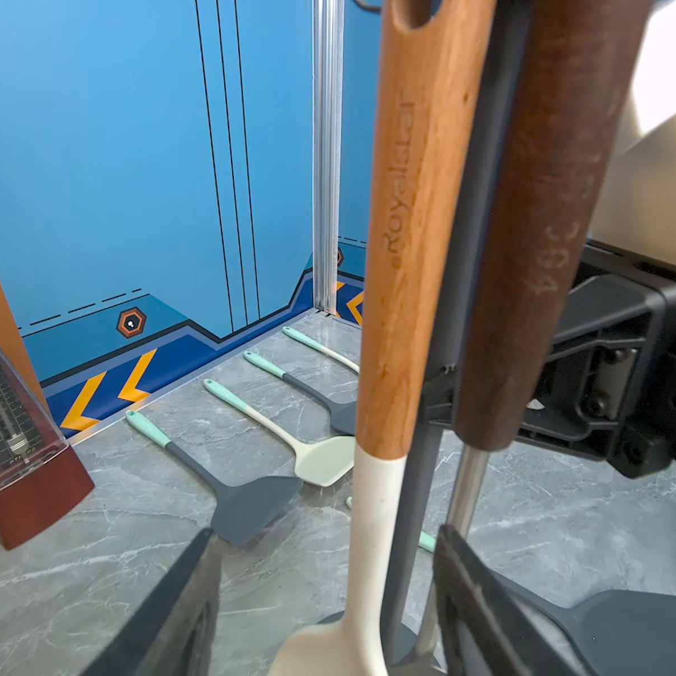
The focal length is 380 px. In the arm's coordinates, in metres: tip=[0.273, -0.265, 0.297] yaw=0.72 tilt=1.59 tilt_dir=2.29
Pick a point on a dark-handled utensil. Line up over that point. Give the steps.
Dark-handled utensil: at (543, 234)
Where the gripper would land: below the image
Gap right in the image: about 0.039 m
Gap up in the image: about 0.010 m
Image right, in the arm's axes = (cos(yaw), sin(yaw)) = (cos(0.72), sin(0.72)) = (0.752, 0.659)
Image up, in the arm's axes = (-sin(yaw), cos(yaw)) = (-0.659, 0.752)
Move = gap right * image right + gap up * image up = 0.039 * (0.752, 0.659) + 0.010 * (-0.659, 0.752) = (0.023, 0.033) m
Goal = tip + move = (0.273, -0.265) + (0.023, 0.033) = (0.296, -0.232) m
Distance to move = sqrt(0.023^2 + 0.033^2) = 0.040 m
Lined up before the move (within 0.02 m)? 0.040 >= 0.02, so no
